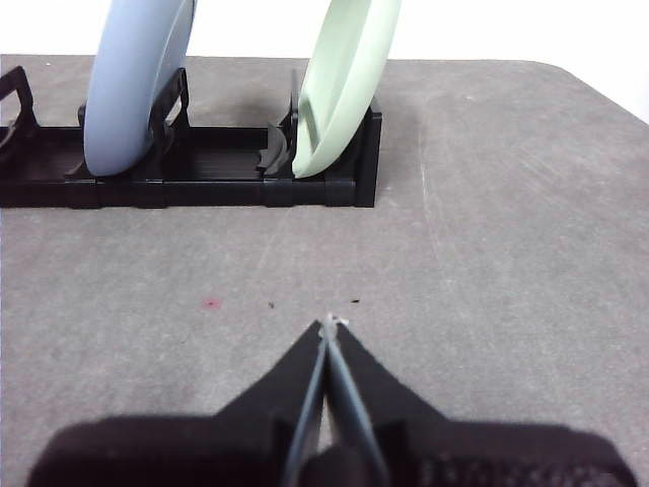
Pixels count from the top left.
Q1. Who is nearer to the camera, the spot at pixel (335, 349) or the spot at pixel (504, 62)? Reply in plain English.
A1. Depth-wise, of the spot at pixel (335, 349) and the spot at pixel (504, 62), the nearer is the spot at pixel (335, 349).

Q2. Estimate the true distance between the spot at pixel (504, 62) and the spot at pixel (597, 159). Reply in plain English.
A2. The straight-line distance between the spot at pixel (504, 62) and the spot at pixel (597, 159) is 33.3 centimetres.

Q3. does the camera sit more than 150 centimetres from the spot at pixel (419, 38)
A3. No.

Q4. How much further from the camera does the spot at pixel (597, 159) appear to be than the spot at pixel (469, 205)? Reply in plain English.
A4. The additional distance from the camera to the spot at pixel (597, 159), beyond the spot at pixel (469, 205), is 7.5 centimetres.

Q5. Does the spot at pixel (240, 101) appear deeper in the image than the spot at pixel (465, 267)?
A5. Yes.

Q6. Can you measure the spot at pixel (240, 101) to the spot at pixel (419, 38)? Reply in plain English.
A6. The real-world distance between the spot at pixel (240, 101) and the spot at pixel (419, 38) is approximately 31.7 centimetres.

Q7. If you stretched a string from the spot at pixel (469, 205) straight to the spot at pixel (335, 349), how long would it be? Reply in plain English.
A7. A straight line from the spot at pixel (469, 205) to the spot at pixel (335, 349) would be 30.3 centimetres long.

